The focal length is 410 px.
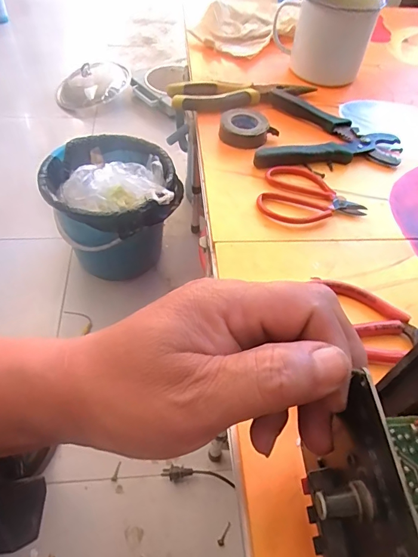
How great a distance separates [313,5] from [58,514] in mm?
848

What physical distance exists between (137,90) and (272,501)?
135.4cm

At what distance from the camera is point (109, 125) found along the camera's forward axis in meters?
1.424

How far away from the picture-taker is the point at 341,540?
188 millimetres

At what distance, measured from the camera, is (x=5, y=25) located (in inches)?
68.16

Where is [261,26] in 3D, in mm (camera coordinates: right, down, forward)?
(76, -365, 594)

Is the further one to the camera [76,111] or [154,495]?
[76,111]

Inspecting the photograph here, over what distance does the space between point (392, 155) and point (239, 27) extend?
1.020 feet

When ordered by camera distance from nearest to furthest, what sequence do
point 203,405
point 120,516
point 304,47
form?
point 203,405
point 304,47
point 120,516

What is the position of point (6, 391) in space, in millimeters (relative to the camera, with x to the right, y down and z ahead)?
(-88, 49, 179)

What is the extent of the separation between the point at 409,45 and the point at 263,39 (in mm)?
238

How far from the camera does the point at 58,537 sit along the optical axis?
2.202 ft

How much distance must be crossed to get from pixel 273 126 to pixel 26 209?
81.6 cm

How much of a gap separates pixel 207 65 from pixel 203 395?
0.556m

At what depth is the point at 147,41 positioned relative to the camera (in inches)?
60.41

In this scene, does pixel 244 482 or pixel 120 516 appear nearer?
pixel 244 482

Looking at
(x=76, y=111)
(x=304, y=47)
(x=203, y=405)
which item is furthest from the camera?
(x=76, y=111)

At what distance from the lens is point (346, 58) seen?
1.765ft

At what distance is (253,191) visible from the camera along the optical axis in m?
0.408

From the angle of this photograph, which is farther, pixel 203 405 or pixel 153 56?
pixel 153 56

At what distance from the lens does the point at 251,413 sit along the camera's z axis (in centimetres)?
15.0

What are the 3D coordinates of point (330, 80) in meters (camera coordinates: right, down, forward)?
(0.166, -0.271, 0.561)

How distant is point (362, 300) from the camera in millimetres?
332
